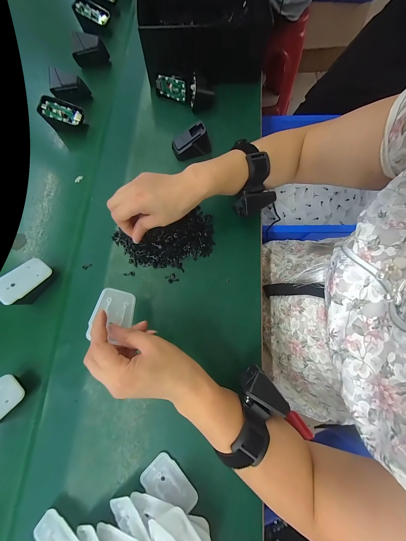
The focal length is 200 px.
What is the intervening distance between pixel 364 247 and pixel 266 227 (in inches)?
12.56

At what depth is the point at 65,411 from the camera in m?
0.264

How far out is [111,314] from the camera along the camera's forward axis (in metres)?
0.238

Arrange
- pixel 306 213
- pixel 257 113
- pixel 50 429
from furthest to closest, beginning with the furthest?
1. pixel 306 213
2. pixel 257 113
3. pixel 50 429

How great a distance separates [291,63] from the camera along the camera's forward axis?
3.142 ft

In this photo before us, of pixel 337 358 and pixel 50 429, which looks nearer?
pixel 337 358

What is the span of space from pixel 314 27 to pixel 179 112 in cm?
128.4

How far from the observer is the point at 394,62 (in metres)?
0.563

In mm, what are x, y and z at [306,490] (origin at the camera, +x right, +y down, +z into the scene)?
(103, 219, 196)

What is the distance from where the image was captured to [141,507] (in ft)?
0.748

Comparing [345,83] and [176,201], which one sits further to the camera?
[345,83]

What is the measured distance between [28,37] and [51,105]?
5.356 feet

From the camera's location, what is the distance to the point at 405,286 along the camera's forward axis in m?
0.172

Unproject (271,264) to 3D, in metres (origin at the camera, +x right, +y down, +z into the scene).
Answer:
(0.153, -0.013, 0.443)

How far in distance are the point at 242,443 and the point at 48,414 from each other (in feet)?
0.848

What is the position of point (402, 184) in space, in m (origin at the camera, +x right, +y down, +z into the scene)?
(0.178, -0.076, 0.176)

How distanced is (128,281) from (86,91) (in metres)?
0.381

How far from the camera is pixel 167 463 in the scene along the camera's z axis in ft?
0.827

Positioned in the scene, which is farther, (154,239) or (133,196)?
(154,239)

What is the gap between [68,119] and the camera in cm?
36.0

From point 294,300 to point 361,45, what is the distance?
0.821 metres

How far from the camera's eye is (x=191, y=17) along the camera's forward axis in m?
0.425

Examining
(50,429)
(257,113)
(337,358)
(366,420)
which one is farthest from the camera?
(257,113)
